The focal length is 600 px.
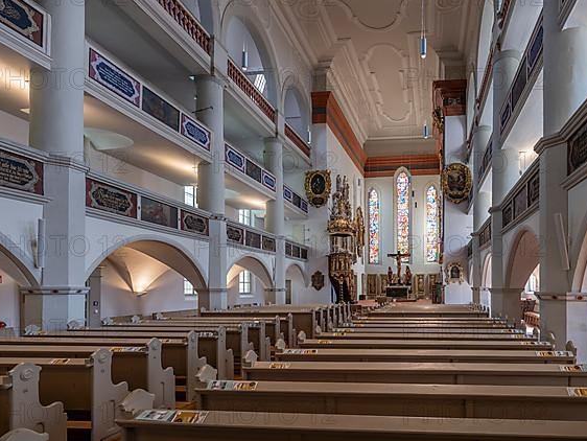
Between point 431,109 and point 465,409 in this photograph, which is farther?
point 431,109

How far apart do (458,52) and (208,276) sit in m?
13.9

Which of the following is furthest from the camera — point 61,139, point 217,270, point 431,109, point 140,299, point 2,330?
point 431,109

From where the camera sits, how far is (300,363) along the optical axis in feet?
14.7

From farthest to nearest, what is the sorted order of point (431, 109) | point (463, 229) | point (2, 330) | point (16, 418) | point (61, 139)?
point (431, 109) → point (463, 229) → point (2, 330) → point (61, 139) → point (16, 418)

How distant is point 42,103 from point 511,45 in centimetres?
894

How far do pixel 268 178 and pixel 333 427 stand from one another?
16.8 m

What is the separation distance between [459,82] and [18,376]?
21.0m

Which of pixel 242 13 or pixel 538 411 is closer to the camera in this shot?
pixel 538 411

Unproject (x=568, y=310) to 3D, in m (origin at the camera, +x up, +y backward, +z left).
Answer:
(-1.06, -7.02, -3.23)

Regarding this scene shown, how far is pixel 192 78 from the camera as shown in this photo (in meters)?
15.5

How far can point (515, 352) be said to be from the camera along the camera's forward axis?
519cm

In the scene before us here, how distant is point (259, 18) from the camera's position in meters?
17.5

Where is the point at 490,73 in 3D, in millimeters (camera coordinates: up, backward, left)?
(3551, -14449, -4764)

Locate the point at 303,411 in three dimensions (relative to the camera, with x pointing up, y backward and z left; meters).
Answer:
(-1.12, -3.51, -0.06)

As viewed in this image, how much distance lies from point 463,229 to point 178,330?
54.0ft

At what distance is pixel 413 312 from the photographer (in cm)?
1221

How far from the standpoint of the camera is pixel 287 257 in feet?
69.2

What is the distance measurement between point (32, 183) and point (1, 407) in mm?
4809

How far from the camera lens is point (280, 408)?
3.49 metres

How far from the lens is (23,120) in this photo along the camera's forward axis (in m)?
12.1

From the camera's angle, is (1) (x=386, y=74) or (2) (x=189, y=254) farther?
(1) (x=386, y=74)

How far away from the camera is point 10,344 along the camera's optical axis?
6.14m
